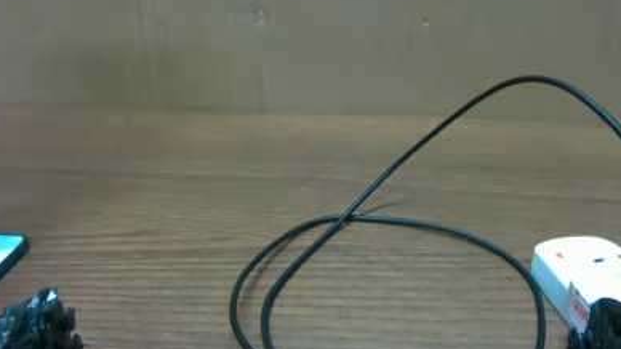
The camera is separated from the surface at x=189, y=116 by 651 millimetres.
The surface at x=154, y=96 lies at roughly 673 millimetres from the camera.
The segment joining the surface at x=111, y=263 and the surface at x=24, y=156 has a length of 246 millimetres.
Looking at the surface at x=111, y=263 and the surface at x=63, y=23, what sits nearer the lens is the surface at x=111, y=263.
